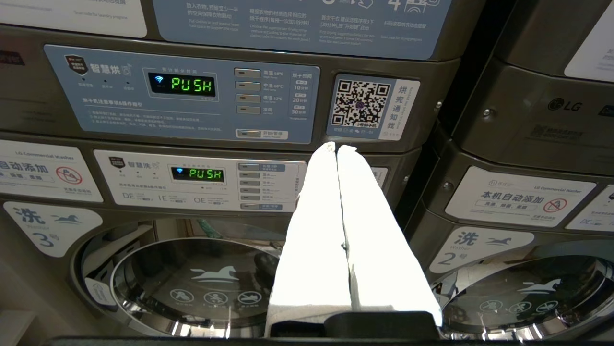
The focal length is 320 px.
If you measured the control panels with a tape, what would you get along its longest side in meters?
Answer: ~0.280 m
